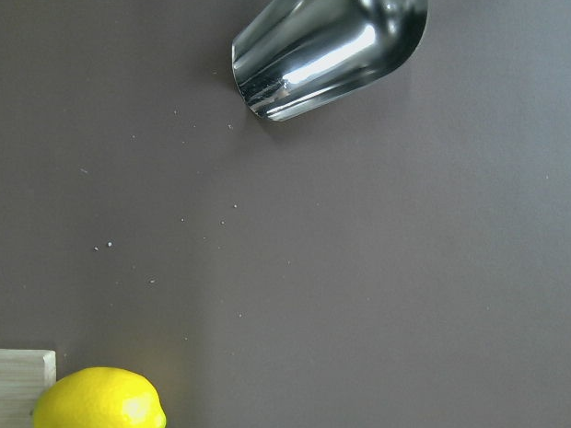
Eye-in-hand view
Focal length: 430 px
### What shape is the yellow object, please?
Oval with a pointed tip

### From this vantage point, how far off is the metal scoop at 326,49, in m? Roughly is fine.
0.31

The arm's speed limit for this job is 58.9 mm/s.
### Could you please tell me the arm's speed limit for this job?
The arm's speed limit for this job is 58.9 mm/s.

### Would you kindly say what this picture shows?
It shows a shiny metal scoop-like object, a lemon and the corner of something pale and wooden on a dark, mostly bare surface.

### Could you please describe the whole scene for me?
A shiny, curved metal piece that looks like a scoop is at the top of a plain grey-brown surface. At the bottom left, a yellow lemon sits beside the corner of a pale wooden object. A few small light specks are scattered over the surface.

